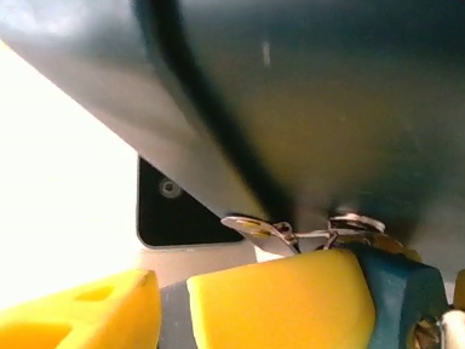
Along the viewing direction, how far away is the key seen at 389,302?
Estimated at 3.3 inches.
Which way, and how far, should the hand shift sideways to be centered on the key seen at 389,302?
0.6 inches to the right.
